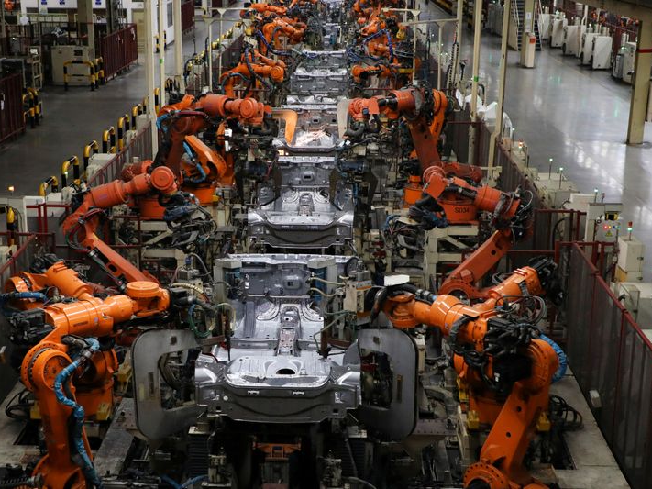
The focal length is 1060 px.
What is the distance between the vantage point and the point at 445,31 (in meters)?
45.8

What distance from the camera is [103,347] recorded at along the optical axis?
30.6 ft

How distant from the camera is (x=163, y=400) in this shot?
9.30m

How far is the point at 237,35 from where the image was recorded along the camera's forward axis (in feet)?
117

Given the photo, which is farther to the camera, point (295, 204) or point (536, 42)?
point (536, 42)

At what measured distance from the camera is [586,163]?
2232 centimetres

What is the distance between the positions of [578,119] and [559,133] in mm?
2029

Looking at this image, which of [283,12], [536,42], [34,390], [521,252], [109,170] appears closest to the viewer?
[34,390]

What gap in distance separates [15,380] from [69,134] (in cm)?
1433

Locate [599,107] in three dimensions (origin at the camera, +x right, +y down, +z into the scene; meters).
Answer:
(7.42, -3.71, 28.88)

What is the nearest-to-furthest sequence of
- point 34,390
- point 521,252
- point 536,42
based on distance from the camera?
point 34,390 → point 521,252 → point 536,42

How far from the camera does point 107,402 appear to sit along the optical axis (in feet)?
32.4

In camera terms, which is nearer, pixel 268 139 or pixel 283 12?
pixel 268 139

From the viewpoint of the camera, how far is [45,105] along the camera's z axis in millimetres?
27816

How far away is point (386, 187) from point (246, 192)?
2.53 m

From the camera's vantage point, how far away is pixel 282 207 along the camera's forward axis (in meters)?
13.8

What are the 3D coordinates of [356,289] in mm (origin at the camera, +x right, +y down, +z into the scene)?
(255, 379, 8934)

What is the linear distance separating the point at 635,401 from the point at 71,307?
191 inches

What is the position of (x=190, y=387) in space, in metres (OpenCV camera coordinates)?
(-1.25, 1.31, 9.71)

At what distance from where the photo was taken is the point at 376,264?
12.0m

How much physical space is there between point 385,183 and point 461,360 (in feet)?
29.1

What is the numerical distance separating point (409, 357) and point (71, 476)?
9.11ft

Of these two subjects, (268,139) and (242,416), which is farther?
(268,139)
